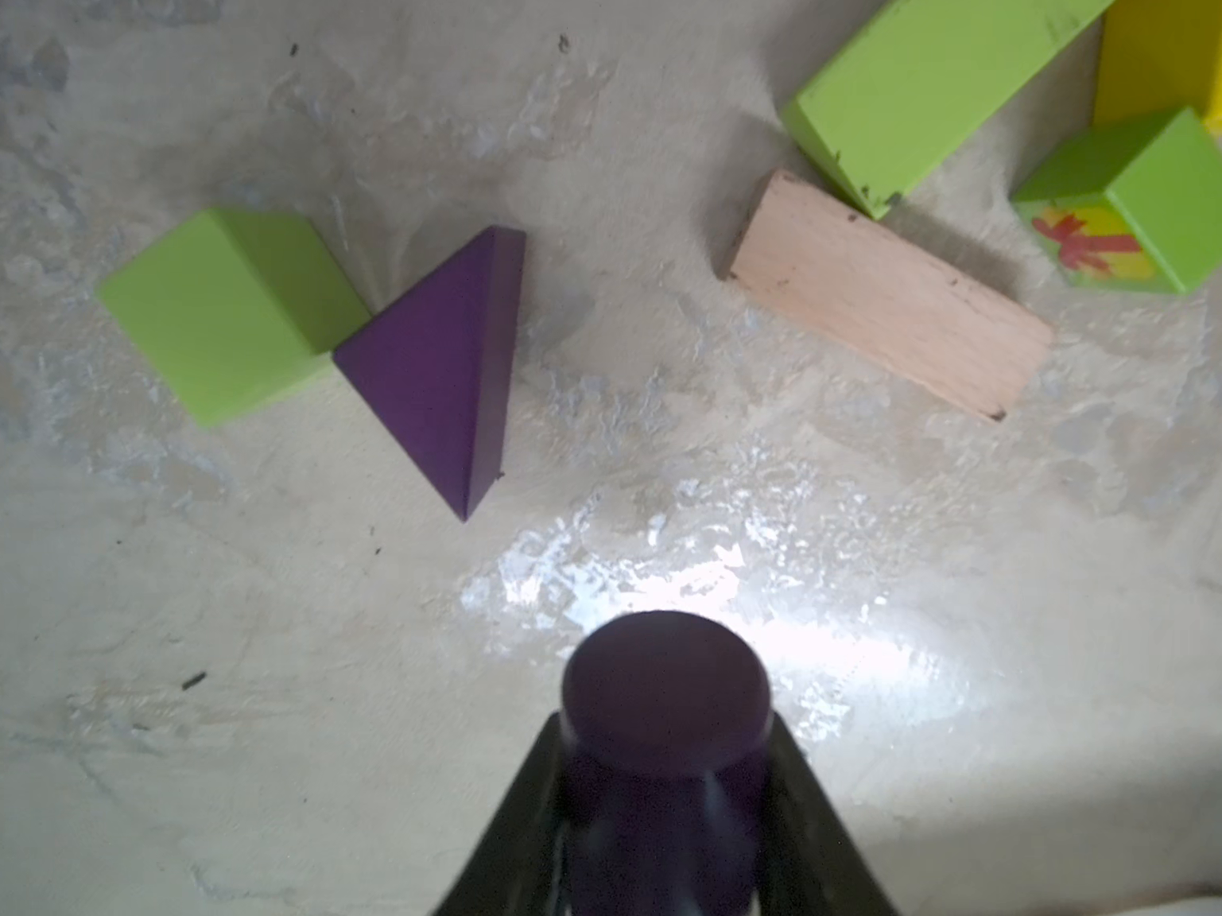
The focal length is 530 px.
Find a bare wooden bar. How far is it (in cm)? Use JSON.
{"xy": [886, 298], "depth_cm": 11.7}
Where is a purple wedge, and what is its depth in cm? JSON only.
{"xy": [445, 365], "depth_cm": 10.5}
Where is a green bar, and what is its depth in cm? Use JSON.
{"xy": [943, 75], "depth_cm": 10.4}
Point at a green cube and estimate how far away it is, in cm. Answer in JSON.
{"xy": [226, 315], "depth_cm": 10.1}
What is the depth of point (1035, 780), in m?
0.18
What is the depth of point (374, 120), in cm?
11.9
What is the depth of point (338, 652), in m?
0.16
